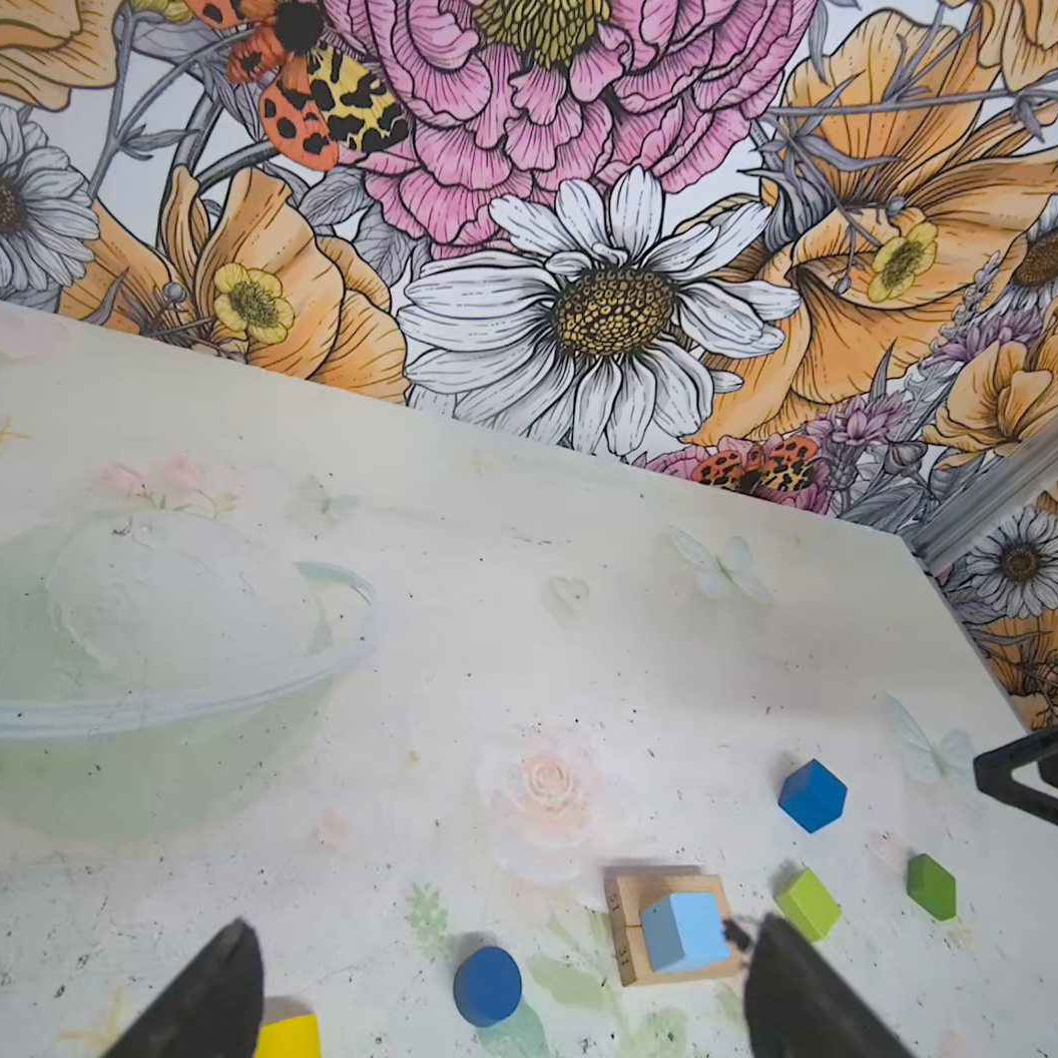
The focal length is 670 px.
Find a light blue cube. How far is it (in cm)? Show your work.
Pixel: (683, 920)
Edge pixels: (645, 942), (721, 922)
Apparent size = √((721 − 645)² + (942 − 922)²) = 79 px
Real size ≈ 4.1 cm
Depth = focal length × real size ÷ apparent size = 670 × 4.1 ÷ 79 = 34.8 cm
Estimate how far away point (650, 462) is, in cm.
70.5
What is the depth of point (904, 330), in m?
0.632
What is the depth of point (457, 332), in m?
0.561
